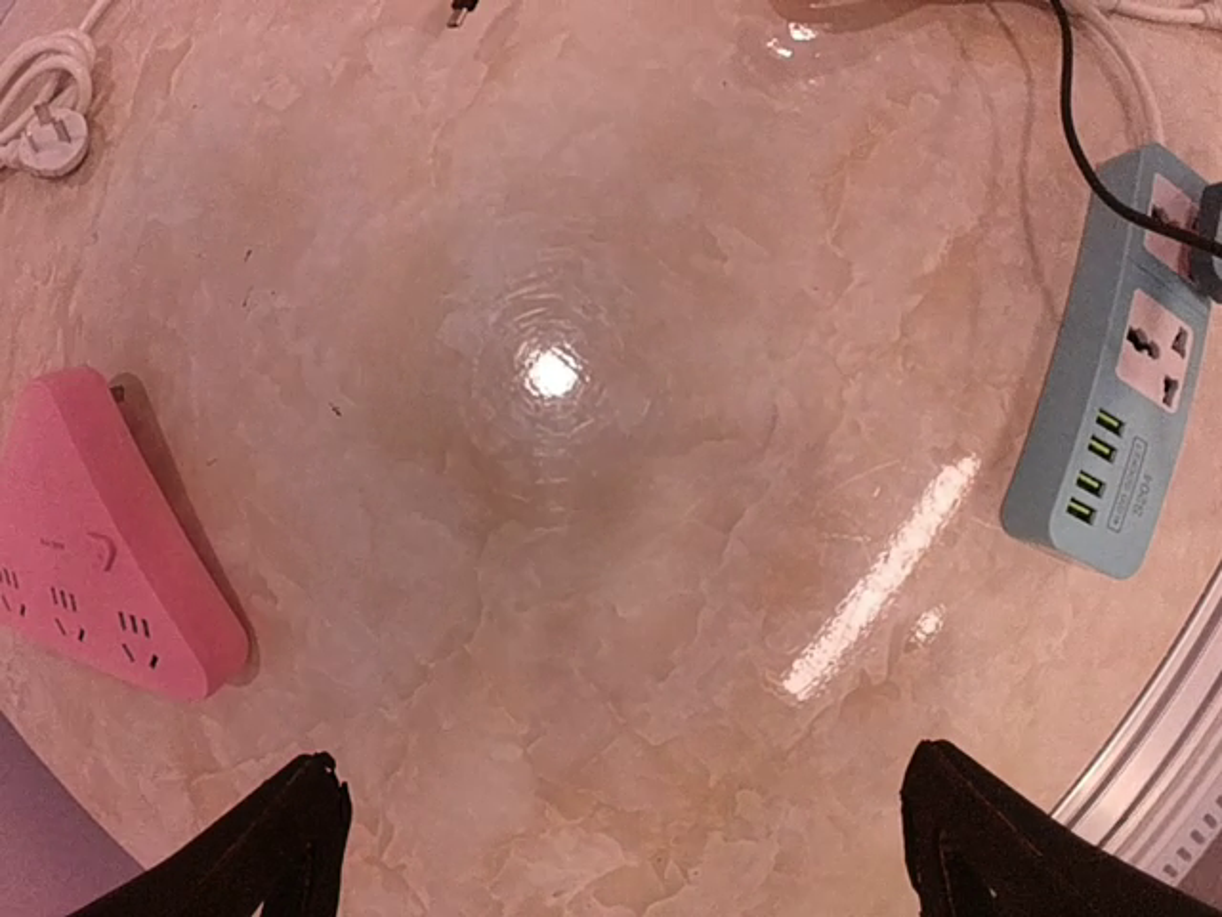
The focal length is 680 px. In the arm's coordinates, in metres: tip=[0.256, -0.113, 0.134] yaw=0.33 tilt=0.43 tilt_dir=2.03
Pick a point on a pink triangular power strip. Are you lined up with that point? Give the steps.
Pink triangular power strip: at (107, 583)
Going straight down, the gripper lands at: (642, 599)
Error right in the picture ≈ -0.191 m
Error up in the picture ≈ 0.007 m
Picture right, in the arm's axes = (cos(yaw), sin(yaw)) = (cos(0.33), sin(0.33)) = (0.946, 0.324)
Picture up, in the arm's axes = (-sin(yaw), cos(yaw)) = (-0.324, 0.946)
Move = error right × picture right + error up × picture up = -0.191 × (0.946, 0.324) + 0.007 × (-0.324, 0.946) = (-0.183, -0.055) m
Goal = tip + move = (0.256, -0.113) + (-0.183, -0.055) = (0.073, -0.168) m
Distance to move = √((-0.183)² + (-0.055)²) = 0.191 m
Lined up (within 0.02 m)? 0.191 ≥ 0.02, so no
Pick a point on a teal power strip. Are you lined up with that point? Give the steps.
Teal power strip: at (1096, 467)
Going straight down, the gripper lands at: (642, 599)
Error right in the picture ≈ 0.151 m
Error up in the picture ≈ 0.041 m
Picture right, in the arm's axes = (cos(yaw), sin(yaw)) = (cos(0.33), sin(0.33)) = (0.946, 0.324)
Picture up, in the arm's axes = (-sin(yaw), cos(yaw)) = (-0.324, 0.946)
Move = error right × picture right + error up × picture up = 0.151 × (0.946, 0.324) + 0.041 × (-0.324, 0.946) = (0.130, 0.088) m
Goal = tip + move = (0.256, -0.113) + (0.130, 0.088) = (0.386, -0.025) m
Distance to move = √(0.130² + 0.088²) = 0.157 m
Lined up (within 0.02 m)? 0.157 ≥ 0.02, so no
